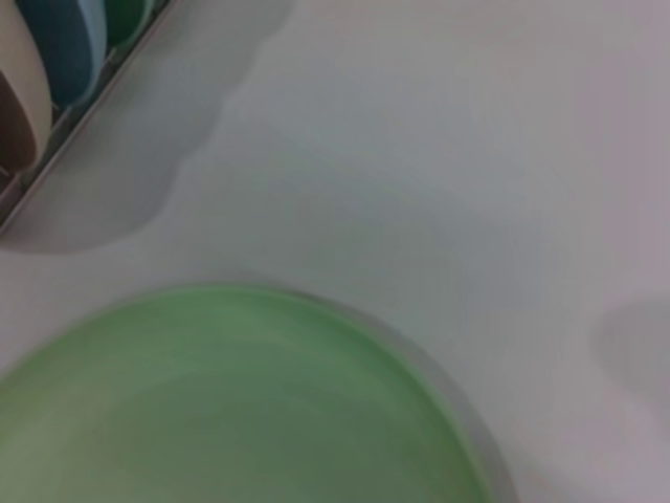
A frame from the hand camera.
**ok so the point at (200, 77) and the point at (463, 444), which one is further away from the camera in this shot**
the point at (200, 77)

**ok so the point at (352, 22) and the point at (178, 318), which one is further away from the camera in this shot**
the point at (352, 22)

**ok so the point at (69, 430) and the point at (144, 182), which one is further away from the camera in this shot**
the point at (144, 182)

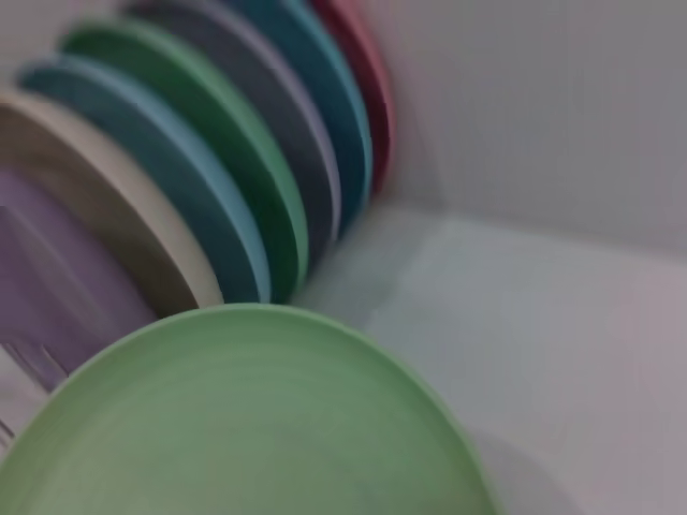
**ok so the point at (576, 447) and the point at (323, 241), which one is further away from the camera in this shot**
the point at (323, 241)

**ok so the point at (189, 172) and the point at (566, 398), which one is further away from the camera in this shot**
the point at (566, 398)

